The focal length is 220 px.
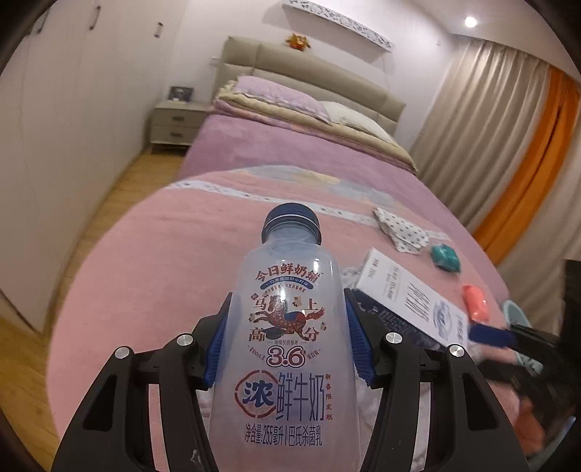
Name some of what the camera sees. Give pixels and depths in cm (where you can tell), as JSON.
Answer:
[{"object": "bedside cabinet", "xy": [177, 121], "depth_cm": 142.0}, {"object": "pink bedspread", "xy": [163, 261], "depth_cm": 14.5}, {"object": "white carton box", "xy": [410, 294]}, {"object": "clear empty milk bottle", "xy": [286, 327]}]

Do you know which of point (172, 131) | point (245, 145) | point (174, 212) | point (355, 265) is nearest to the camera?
point (174, 212)

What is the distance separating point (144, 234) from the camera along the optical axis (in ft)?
0.501

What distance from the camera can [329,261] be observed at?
0.377 ft

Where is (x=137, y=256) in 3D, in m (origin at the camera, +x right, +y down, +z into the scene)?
(-0.114, 0.011, 0.137)

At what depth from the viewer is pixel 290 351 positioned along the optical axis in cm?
7.9

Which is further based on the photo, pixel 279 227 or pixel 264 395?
pixel 279 227

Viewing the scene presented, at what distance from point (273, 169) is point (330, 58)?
206.2cm

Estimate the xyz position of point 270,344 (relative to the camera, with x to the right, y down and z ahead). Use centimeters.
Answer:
(-0.8, 4.0, 8.1)

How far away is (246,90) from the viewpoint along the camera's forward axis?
1.160m

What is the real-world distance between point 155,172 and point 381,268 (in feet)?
5.508

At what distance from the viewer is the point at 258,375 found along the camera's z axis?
0.072m

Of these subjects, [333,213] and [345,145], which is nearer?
[333,213]

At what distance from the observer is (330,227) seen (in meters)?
0.240

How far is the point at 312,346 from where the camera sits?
0.081 metres

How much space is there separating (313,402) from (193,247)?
14.0 centimetres

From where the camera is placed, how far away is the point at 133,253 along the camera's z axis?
13.8 centimetres

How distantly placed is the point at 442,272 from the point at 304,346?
280 mm
